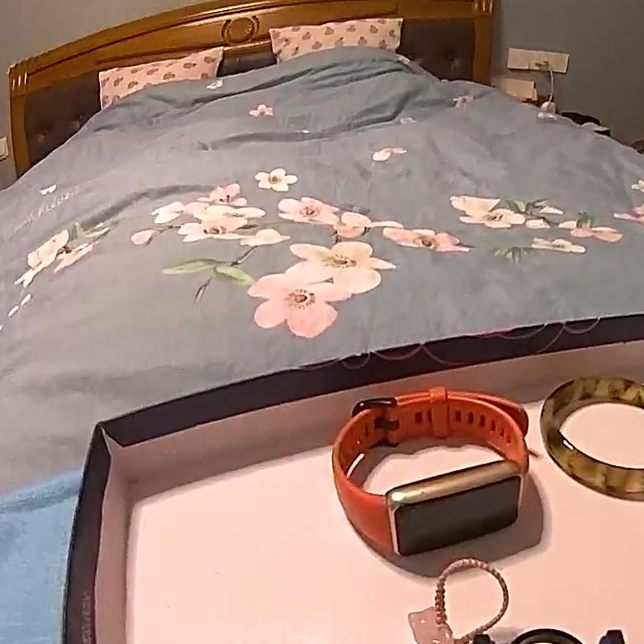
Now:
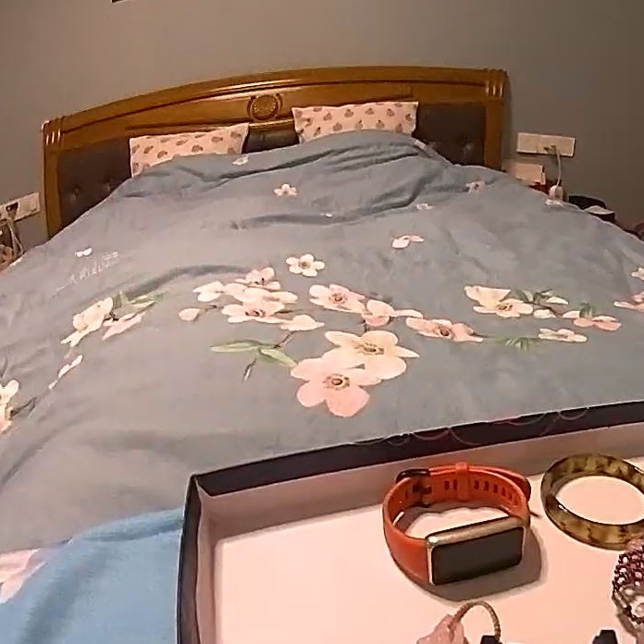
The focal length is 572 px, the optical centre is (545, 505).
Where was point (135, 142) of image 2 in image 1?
[105, 75]
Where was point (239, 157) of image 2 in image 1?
[213, 82]
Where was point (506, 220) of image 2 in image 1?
[496, 132]
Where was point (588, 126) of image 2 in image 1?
[583, 40]
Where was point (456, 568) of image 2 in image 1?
[430, 532]
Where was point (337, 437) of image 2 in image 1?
[296, 361]
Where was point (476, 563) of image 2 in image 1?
[456, 523]
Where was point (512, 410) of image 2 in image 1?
[503, 322]
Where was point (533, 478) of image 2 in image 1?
[530, 407]
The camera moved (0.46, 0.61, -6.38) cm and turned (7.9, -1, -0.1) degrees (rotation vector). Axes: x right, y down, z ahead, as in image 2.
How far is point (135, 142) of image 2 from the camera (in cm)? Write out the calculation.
Match in image 1: (105, 75)
Lens distortion: too large to triangulate
Depth by eye ≈ 126.2 cm
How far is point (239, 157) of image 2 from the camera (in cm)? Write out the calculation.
Match in image 1: (213, 82)
Lens distortion: too large to triangulate
Depth by eye ≈ 137.5 cm
